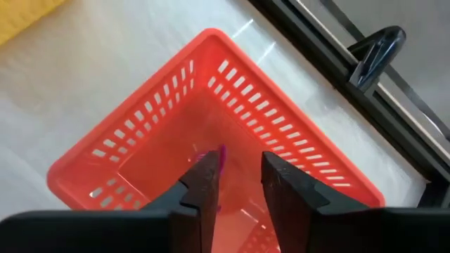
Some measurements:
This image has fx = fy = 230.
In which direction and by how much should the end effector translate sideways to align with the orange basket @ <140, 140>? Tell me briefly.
About 6.7 centimetres left.
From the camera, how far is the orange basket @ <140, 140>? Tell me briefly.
Around 15.5 centimetres.
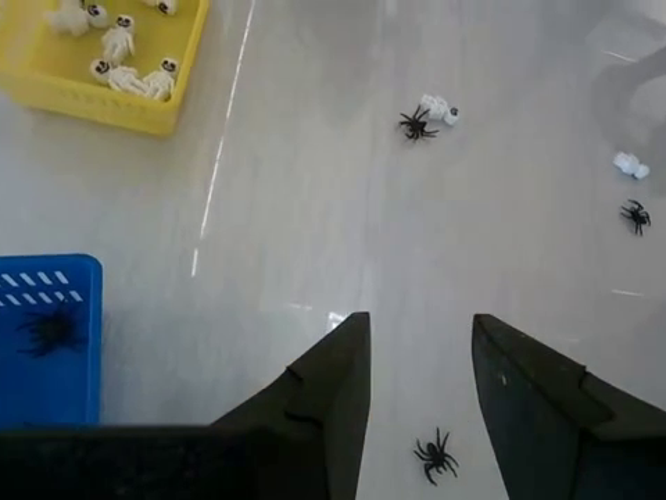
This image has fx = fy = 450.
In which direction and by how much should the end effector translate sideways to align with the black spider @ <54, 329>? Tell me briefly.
About 19.1 centimetres left.
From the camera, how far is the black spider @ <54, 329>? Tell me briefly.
Around 24.4 centimetres.
